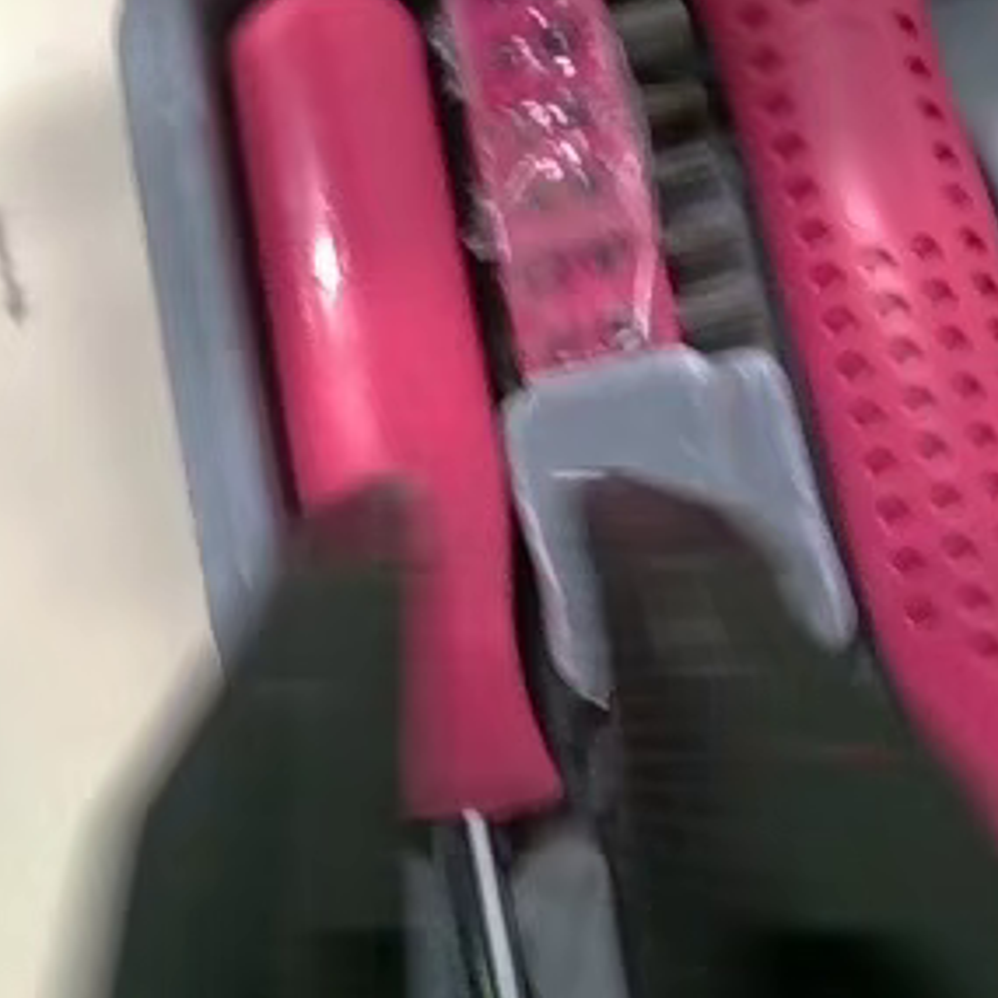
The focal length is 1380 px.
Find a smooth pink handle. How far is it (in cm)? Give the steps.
Position in the image: (365, 299)
Opposite edges: (286, 418), (486, 383)
Size in pixels = √((486 - 286)² + (418 - 383)²) = 203 px
Physical size ≈ 2.0 cm
Distance = focal length · physical size / size in pixels = 1380 · 2.0 / 203 = 13.6 cm
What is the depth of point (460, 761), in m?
0.128
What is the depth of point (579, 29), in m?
0.139
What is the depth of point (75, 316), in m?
0.165
